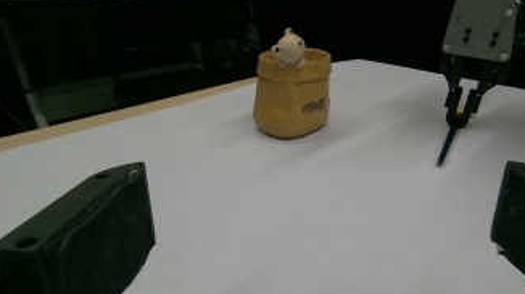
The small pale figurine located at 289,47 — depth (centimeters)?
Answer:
31.5 centimeters or so.
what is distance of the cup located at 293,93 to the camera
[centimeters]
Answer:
34.2 centimeters.
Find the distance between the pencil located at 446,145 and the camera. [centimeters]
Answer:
Roughly 35.2 centimeters.
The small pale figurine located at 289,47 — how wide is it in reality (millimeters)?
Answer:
29 millimeters
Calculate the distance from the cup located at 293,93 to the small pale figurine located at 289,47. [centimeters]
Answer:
Roughly 4.5 centimeters.
